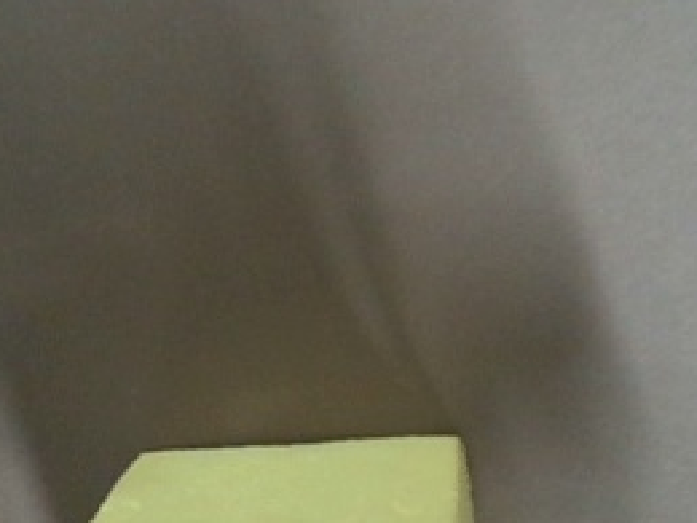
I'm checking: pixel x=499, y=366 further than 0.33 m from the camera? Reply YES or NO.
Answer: NO
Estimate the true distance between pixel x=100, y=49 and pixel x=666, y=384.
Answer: Around 0.103 m, point to point.
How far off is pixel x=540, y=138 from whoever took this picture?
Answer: 0.157 m, roughly.
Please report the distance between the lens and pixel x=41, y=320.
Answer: I'd say 0.181 m.
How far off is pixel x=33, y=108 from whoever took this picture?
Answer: I'd say 0.171 m.
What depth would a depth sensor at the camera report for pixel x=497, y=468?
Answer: Approximately 0.172 m.
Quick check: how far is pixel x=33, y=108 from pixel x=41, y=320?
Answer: About 0.037 m.
